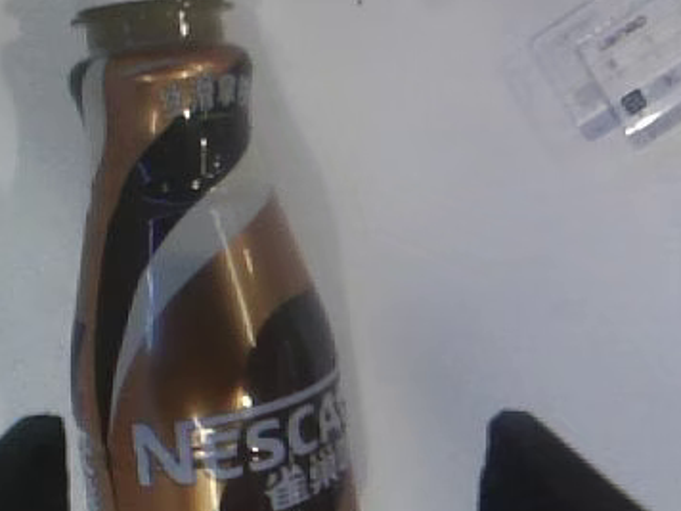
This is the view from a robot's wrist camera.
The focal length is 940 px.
Question: tcp to the bottle at (x=205, y=368) along the approach axis, how far
Answer: The forward offset of the bottle at (x=205, y=368) from the gripper's fingertips along the tool axis is 0.054 m.

Question: distance left right from fingers to the bottle at (x=205, y=368)?
Answer: To be in line with the bottle at (x=205, y=368), the fingertips should slide 0.013 m left.

